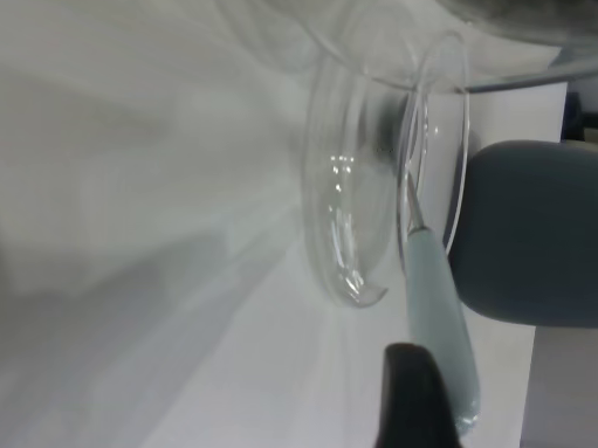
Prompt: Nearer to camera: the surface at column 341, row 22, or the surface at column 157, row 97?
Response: The surface at column 157, row 97.

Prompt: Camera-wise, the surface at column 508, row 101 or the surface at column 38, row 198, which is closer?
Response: The surface at column 38, row 198.

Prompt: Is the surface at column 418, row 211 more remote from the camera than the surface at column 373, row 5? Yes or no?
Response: Yes.

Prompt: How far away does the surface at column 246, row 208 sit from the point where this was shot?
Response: 6.4 inches.

